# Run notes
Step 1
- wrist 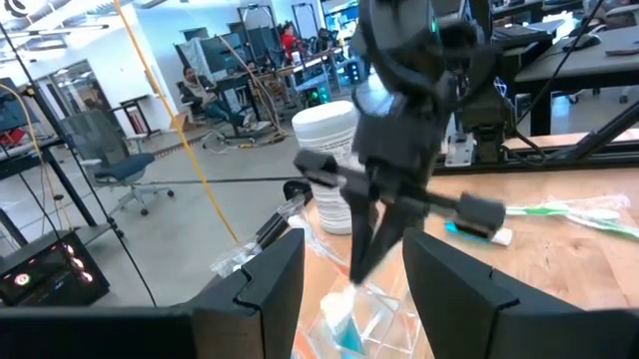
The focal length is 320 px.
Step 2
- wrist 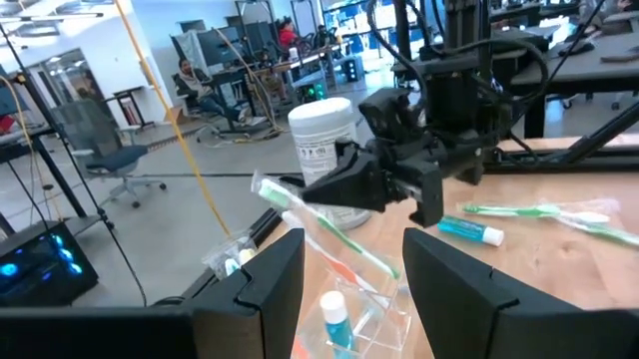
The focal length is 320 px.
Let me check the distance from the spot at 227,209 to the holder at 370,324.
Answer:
2.5 metres
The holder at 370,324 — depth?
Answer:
0.4 metres
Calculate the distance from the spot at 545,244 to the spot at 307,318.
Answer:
0.3 metres
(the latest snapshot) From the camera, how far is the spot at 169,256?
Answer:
2.2 metres
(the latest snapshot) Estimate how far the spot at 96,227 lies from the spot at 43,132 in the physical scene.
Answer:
1.0 metres
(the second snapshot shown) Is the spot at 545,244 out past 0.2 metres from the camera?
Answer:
yep
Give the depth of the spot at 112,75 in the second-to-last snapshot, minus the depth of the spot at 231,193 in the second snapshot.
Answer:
2.3 metres
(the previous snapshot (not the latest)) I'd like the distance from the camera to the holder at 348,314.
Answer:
0.3 metres
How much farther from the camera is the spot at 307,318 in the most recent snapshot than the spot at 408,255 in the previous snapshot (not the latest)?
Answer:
0.3 metres
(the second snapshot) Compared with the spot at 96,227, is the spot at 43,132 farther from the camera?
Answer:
nope
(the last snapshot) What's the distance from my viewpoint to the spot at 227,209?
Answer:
2.7 metres
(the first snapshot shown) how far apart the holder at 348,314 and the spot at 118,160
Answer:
3.6 metres
